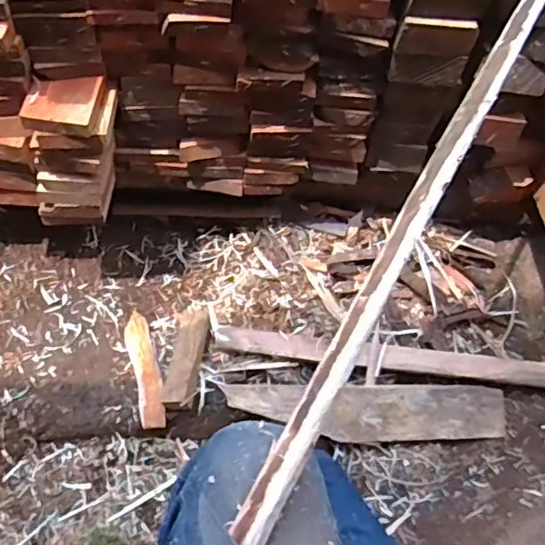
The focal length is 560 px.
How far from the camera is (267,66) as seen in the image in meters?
0.98

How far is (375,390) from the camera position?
1.23 meters

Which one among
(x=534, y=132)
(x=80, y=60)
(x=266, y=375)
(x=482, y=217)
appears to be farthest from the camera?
(x=482, y=217)

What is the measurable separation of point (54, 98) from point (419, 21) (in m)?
0.63

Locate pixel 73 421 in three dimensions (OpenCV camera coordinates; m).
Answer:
(-0.404, 0.300, 1.154)

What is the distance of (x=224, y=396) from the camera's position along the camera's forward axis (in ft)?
3.87

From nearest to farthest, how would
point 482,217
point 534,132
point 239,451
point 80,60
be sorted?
point 239,451, point 80,60, point 534,132, point 482,217

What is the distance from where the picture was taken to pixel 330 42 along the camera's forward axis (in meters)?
0.96

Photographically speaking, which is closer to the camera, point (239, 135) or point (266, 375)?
point (239, 135)

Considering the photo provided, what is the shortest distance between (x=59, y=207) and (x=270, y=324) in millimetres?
520

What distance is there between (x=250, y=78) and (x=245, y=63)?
0.04 metres

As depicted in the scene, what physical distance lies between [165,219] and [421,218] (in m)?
1.00

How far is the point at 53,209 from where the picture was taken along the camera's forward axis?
1088 mm

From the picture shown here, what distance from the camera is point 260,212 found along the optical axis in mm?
1361

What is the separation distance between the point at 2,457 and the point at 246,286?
61.5cm

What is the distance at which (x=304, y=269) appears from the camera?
1.31m

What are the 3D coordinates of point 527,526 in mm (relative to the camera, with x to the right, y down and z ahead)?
(484, 480, 1142)

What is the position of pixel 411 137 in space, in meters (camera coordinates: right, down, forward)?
(0.287, -0.281, 1.162)

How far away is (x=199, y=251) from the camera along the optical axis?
4.502 ft

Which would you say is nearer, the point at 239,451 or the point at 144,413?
the point at 239,451

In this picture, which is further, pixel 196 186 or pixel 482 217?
pixel 482 217

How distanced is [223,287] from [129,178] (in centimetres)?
33.2

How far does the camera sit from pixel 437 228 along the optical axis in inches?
55.54
